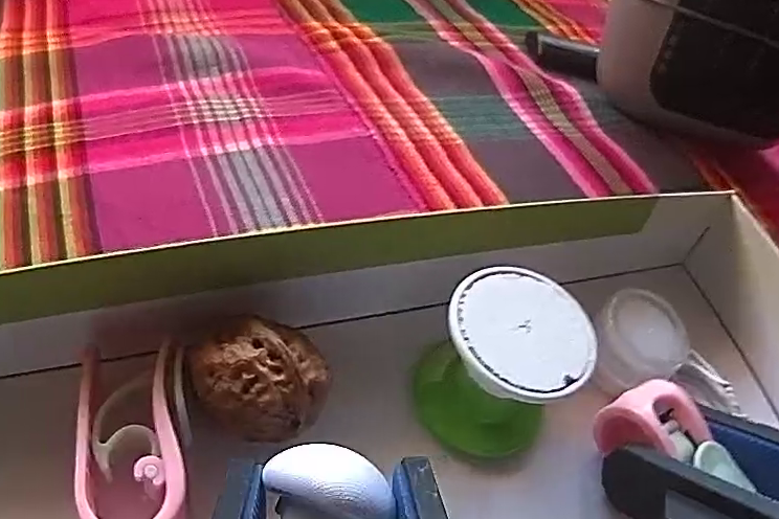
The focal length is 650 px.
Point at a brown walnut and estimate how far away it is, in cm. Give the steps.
Position in the image: (259, 378)
Edges: (202, 409), (317, 349)
Apparent size = sqrt((317 - 202)^2 + (409 - 349)^2) = 130 px
Physical size ≈ 2.7 cm
Depth = focal length * physical size / apparent size = 650 * 2.7 / 130 = 13.5 cm
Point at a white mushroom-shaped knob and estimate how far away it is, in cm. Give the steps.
Position in the image: (332, 493)
Edges: (281, 514), (382, 473)
Apparent size = sqrt((382 - 281)^2 + (514 - 473)^2) = 109 px
Physical size ≈ 1.9 cm
Depth = focal length * physical size / apparent size = 650 * 1.9 / 109 = 11.3 cm
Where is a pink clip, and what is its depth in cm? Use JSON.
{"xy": [128, 461], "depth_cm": 11.8}
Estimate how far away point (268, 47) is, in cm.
24.4
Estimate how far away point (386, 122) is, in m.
0.223
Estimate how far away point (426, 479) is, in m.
0.111
